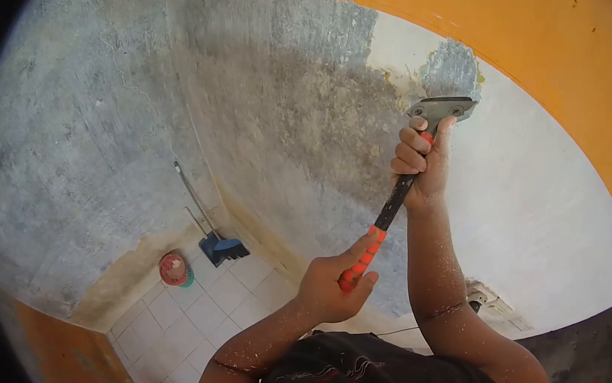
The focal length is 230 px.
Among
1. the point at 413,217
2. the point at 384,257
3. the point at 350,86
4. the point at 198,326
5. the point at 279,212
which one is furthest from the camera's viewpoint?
the point at 198,326

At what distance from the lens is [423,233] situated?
0.284m

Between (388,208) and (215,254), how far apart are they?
1.874 m

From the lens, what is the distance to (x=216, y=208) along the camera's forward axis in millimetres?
1827

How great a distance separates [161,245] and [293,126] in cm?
159.6

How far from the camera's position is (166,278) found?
145.3cm

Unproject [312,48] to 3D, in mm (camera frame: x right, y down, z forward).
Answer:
(8, -264, 362)

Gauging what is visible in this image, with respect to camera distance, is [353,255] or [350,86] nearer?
[353,255]

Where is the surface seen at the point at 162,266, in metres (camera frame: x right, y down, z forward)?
(-1.147, 0.582, 1.474)

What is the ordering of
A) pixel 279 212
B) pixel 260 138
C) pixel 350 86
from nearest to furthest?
1. pixel 350 86
2. pixel 260 138
3. pixel 279 212

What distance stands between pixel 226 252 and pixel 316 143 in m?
1.644

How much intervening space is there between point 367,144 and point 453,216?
0.227 m

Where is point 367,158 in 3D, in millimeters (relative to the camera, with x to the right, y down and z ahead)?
(126, -68, 455)

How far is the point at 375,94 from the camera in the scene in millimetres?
345

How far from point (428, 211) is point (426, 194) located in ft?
0.081

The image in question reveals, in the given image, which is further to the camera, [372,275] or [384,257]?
[384,257]

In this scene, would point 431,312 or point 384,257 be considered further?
point 384,257

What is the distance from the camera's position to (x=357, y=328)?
1312 millimetres

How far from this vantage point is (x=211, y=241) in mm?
1884

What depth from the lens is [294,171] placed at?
0.697 metres

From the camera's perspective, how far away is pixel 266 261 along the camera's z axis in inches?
75.00

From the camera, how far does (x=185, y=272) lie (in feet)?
5.245

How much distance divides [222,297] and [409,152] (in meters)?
1.850
